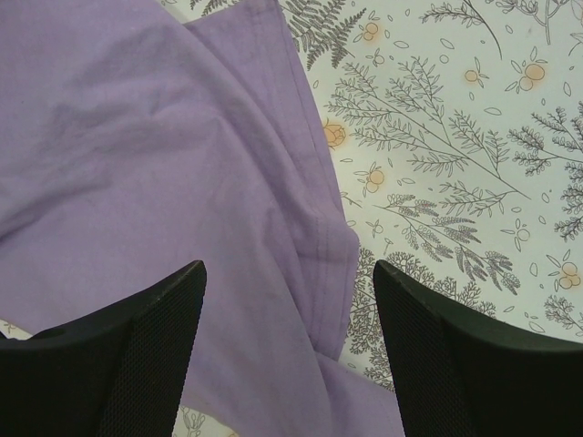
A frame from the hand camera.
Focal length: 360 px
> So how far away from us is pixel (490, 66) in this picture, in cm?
Around 24.8 cm
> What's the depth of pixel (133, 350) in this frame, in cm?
Around 8.4 cm
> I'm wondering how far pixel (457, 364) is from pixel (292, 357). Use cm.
Around 16.5 cm
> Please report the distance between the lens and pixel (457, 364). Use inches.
Around 2.9 in
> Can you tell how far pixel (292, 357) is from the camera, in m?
Around 0.226 m
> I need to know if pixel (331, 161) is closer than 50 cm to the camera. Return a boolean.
True
